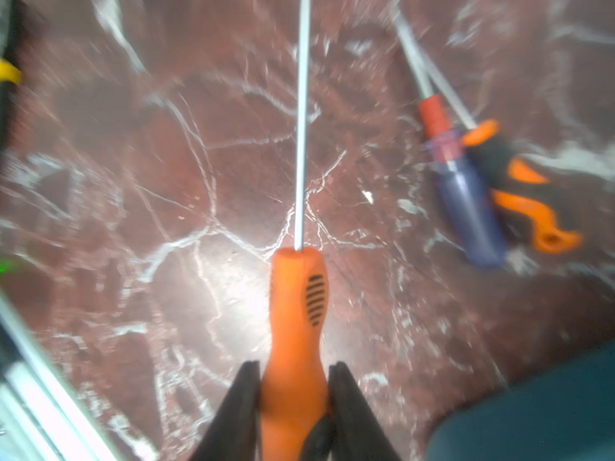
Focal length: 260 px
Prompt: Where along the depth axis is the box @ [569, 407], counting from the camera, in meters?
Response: 0.141 m.

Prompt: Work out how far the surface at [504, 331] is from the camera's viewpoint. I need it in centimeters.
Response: 17.7 cm.

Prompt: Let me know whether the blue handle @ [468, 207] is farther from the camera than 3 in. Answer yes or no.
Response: Yes.

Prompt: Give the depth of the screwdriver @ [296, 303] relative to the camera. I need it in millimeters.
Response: 80 mm.

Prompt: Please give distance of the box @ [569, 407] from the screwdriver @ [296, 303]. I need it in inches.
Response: 6.4 in.

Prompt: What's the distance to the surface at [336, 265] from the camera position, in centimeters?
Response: 18.8 cm.

